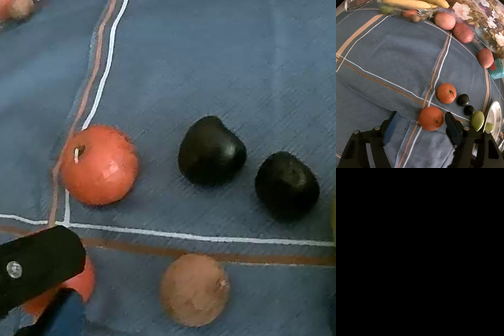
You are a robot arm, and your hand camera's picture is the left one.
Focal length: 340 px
### Does the small brown fruit @ (195, 290) measure wider than 4cm across? Answer yes or no.
No.

### Estimate the distance between the camera and the small brown fruit @ (195, 290). Report lengths in cm.
Estimated at 11.1cm.

